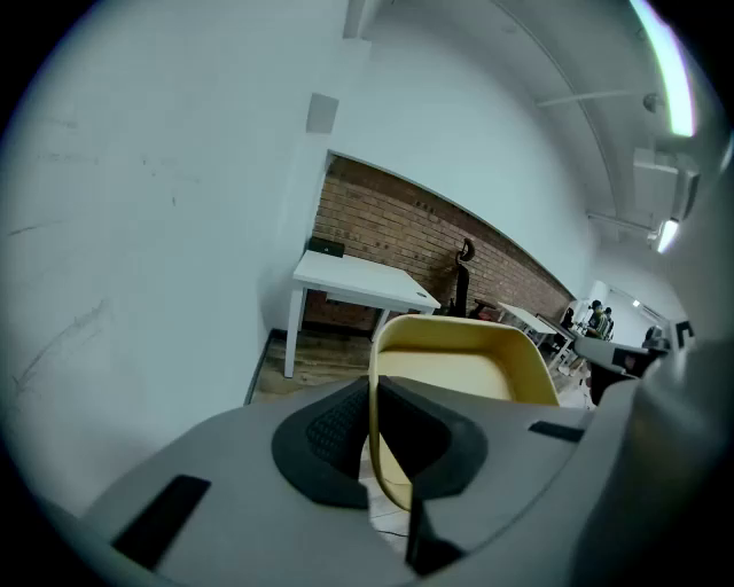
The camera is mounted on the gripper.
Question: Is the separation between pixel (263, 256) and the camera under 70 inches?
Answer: Yes.

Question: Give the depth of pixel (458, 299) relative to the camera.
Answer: 53.4 inches.

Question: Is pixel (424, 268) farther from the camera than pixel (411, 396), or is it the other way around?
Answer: Pixel (424, 268).

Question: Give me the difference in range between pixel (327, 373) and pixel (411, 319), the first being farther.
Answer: 41.6 inches.

